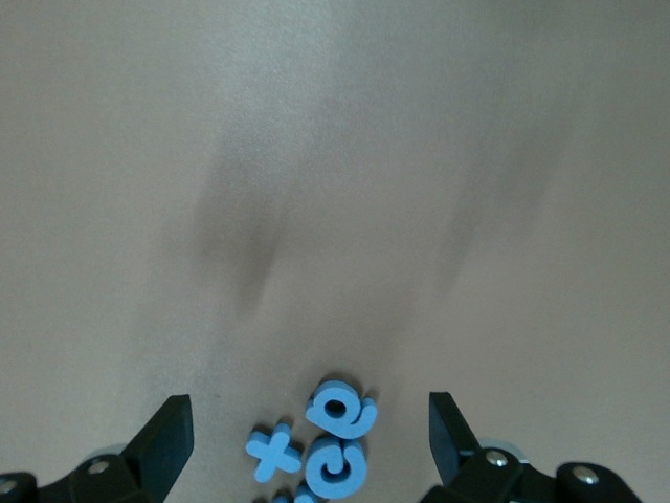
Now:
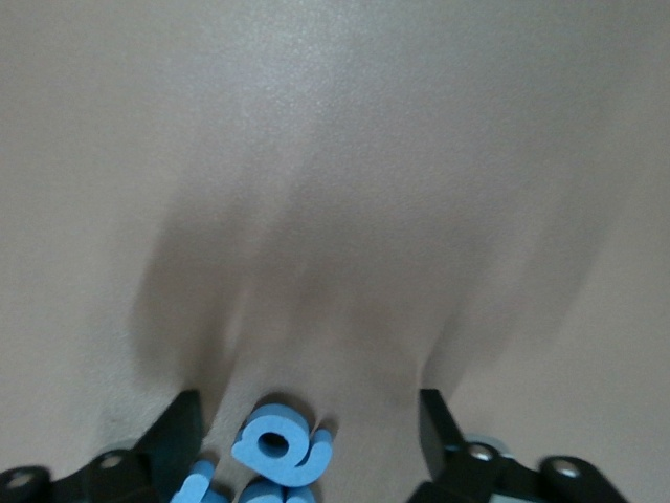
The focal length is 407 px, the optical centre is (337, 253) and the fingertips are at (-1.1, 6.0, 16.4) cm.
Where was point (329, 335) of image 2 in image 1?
[364, 318]
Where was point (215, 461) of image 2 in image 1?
[290, 423]
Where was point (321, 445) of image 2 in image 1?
[369, 408]
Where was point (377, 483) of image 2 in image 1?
[408, 436]
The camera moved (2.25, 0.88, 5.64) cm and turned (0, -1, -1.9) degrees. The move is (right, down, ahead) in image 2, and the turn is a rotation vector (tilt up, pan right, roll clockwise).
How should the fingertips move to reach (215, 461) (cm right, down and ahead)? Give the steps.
Match in image 1: (290, 423)
Lens distortion: small
Corrected for the turn = (290, 423) rotated by (0, 1, 1.9) degrees = (292, 421)
Shift in x = 292 − 215 = 77 px
Pixels from centre = 292 − 337 = -45 px
Depth = (focal length × move right − pixels from centre × move ahead) / shift = (407 × 2.25 − (-45) × 5.64) / 77 = (915.75 − (-253.8)) / 77 = 1169.55 / 77 = 15.2 cm
Right of the camera = (x − centre x) × depth / focal length = (215 − 337) × 15.2 / 407 = -4.6 cm
Down from the camera = (y − centre y) × depth / focal length = (461 − 253) × 15.2 / 407 = 7.8 cm
From the fingertips = (right, down, depth) − fingertips = (-4.6, 7.8, 15.2) − (-1.1, 6.0, 16.4) = (-3.5, 1.8, -1.2) cm
Is that point where the fingertips would close? maybe
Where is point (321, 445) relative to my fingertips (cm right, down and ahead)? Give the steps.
Match in image 1: (369, 408)
Lens distortion: small
Corrected for the turn = (369, 408) rotated by (0, 1, 1.9) degrees = (371, 409)
Shift in x = 371 − 321 = 50 px
Pixels from centre = 371 − 337 = 34 px
Depth = (focal length × move right − pixels from centre × move ahead) / shift = (407 × 2.25 − 34 × 5.64) / 50 = (915.75 − 191.76) / 50 = 723.99 / 50 = 14.5 cm
Right of the camera = (x − centre x) × depth / focal length = (321 − 337) × 14.5 / 407 = -0.6 cm
Down from the camera = (y − centre y) × depth / focal length = (445 − 253) × 14.5 / 407 = 6.8 cm
From the fingertips = (right, down, depth) − fingertips = (-0.6, 6.8, 14.5) − (-1.1, 6.0, 16.4) = (0.5, 0.8, -1.9) cm
Is that point where the fingertips would close? yes
